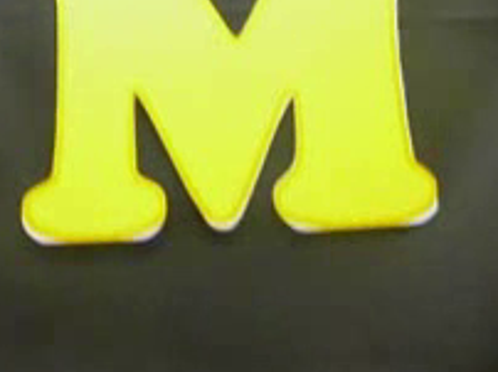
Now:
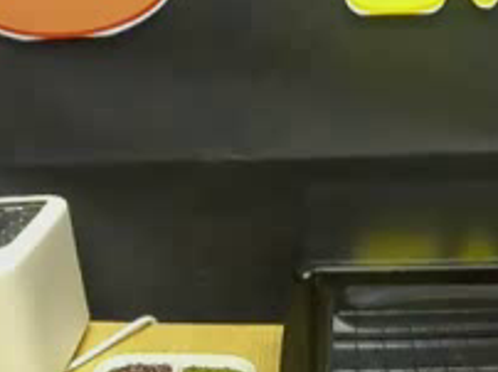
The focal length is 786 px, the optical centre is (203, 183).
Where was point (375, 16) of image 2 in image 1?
[64, 244]
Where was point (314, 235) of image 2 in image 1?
out of view
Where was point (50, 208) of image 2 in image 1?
out of view
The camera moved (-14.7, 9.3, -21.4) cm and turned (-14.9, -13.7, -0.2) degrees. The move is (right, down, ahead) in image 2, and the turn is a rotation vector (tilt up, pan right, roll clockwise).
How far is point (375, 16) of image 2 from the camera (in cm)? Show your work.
In image 1: (64, 244)
Lens distortion: too large to triangulate
Estimated depth ≈ 79.9 cm
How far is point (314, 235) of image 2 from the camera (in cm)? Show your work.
In image 1: out of view, so can't triangulate
Estimated depth ≈ 53.2 cm
